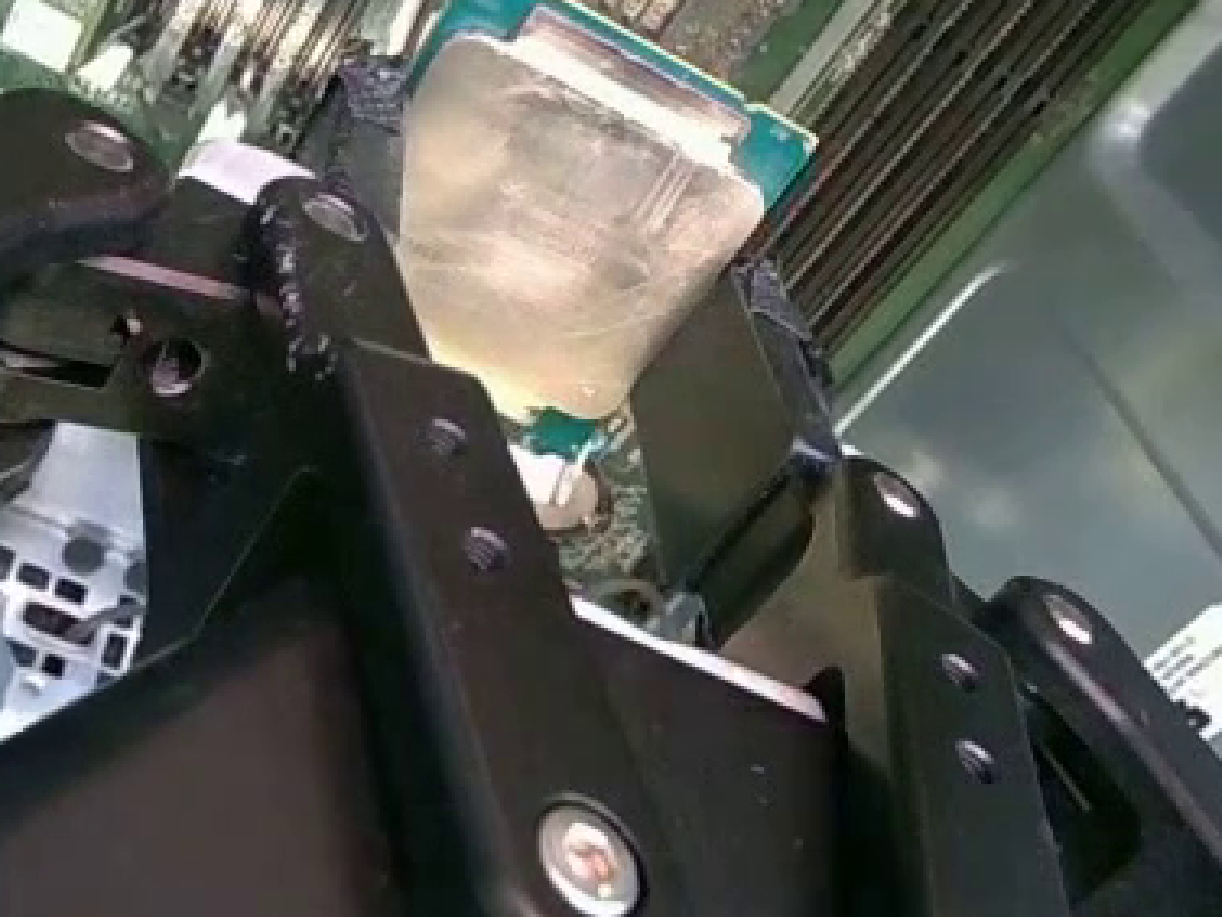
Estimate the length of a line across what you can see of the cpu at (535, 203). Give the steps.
Physical span ≈ 4.0 cm
Edges: (401, 130), (697, 293)
Apparent span = √((697 - 401)² + (293 - 130)²) = 338 px
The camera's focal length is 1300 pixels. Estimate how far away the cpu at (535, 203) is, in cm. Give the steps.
Depth = focal length × physical span / apparent span = 1300 × 4.0 / 338 = 15.4 cm
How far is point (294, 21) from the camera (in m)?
0.24
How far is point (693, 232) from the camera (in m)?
0.15
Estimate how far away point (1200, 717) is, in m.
0.18
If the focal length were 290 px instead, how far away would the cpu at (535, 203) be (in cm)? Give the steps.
Depth = focal length × physical span / apparent span = 290 × 4.0 / 338 = 3.4 cm
